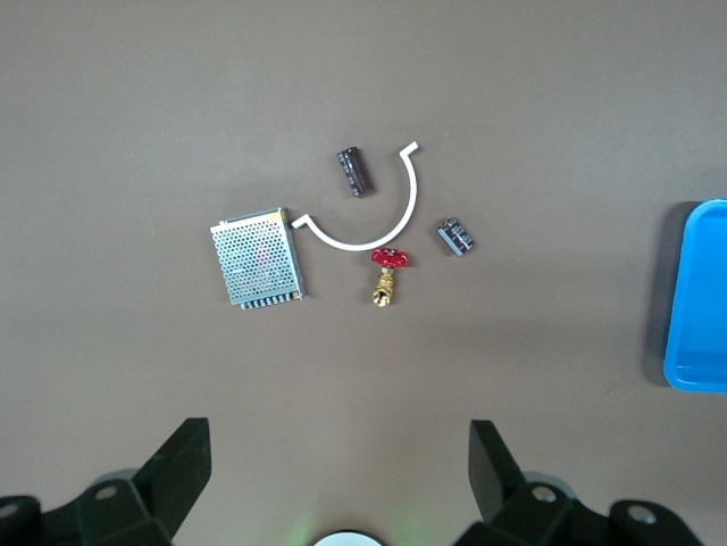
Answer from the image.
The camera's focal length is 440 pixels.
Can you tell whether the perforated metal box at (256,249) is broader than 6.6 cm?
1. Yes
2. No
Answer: 1
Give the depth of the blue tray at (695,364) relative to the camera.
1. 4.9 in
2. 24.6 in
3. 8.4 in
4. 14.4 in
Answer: 2
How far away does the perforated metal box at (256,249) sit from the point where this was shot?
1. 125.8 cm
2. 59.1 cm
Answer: 2
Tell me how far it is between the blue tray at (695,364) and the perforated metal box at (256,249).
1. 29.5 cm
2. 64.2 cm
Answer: 2
